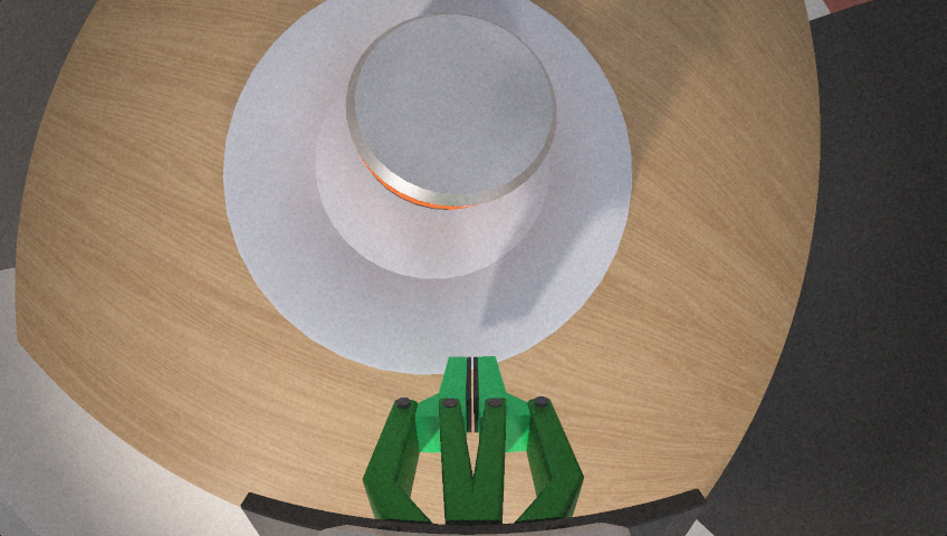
Q: Could you estimate how far the can @ (450, 111) is from the camera?
A: ~11.6 centimeters
Q: How do I reposition the tool tip sideways and up or down so it's aimed at the plate @ (398, 251)?
A: left: 3.4 centimeters, up: 4.9 centimeters
Q: Relative to the gripper, how far over to the left or right is the can @ (450, 111)?
A: left: 0.8 centimeters
